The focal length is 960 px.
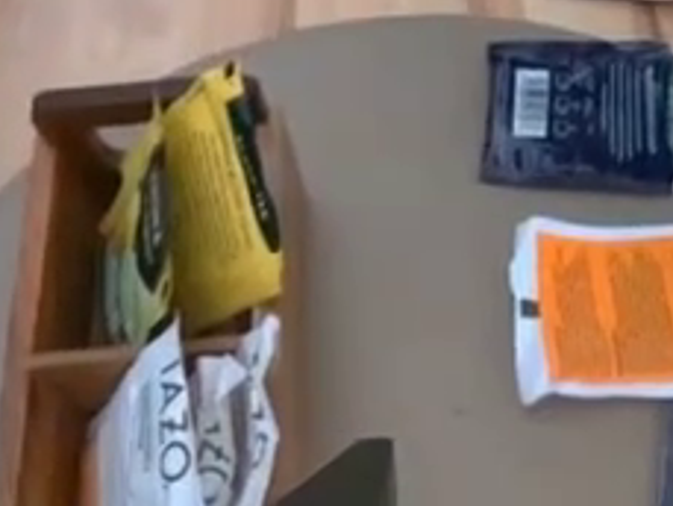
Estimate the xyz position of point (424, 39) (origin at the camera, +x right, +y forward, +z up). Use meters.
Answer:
(0.036, 0.383, 0.084)

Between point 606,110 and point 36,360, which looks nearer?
point 36,360

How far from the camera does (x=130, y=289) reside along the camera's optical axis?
0.286 m

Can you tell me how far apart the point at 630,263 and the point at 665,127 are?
6.0 centimetres

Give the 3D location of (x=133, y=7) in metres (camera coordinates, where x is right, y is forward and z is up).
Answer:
(-0.081, 0.412, 0.100)

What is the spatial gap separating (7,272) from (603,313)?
0.684ft

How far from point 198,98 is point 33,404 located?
9.8cm

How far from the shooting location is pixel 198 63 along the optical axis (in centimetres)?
39.1

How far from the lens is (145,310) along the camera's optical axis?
0.276 meters

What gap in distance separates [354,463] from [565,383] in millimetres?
211

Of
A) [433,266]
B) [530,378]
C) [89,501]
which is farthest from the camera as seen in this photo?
[433,266]

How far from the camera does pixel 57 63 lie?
15.83 inches

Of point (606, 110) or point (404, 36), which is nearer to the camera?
point (606, 110)

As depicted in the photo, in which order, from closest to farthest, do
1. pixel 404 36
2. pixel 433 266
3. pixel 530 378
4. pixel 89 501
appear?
pixel 89 501 < pixel 530 378 < pixel 433 266 < pixel 404 36

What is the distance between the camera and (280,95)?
1.239 ft

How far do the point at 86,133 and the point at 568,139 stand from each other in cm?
16.6

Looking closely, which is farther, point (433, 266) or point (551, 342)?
point (433, 266)

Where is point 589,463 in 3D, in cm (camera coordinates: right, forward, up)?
(8.0, 28.8, -6.6)

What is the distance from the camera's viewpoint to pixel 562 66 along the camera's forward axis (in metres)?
0.361

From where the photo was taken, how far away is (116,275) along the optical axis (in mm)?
308

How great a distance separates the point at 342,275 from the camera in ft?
1.097

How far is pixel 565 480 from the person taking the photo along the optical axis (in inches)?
11.26
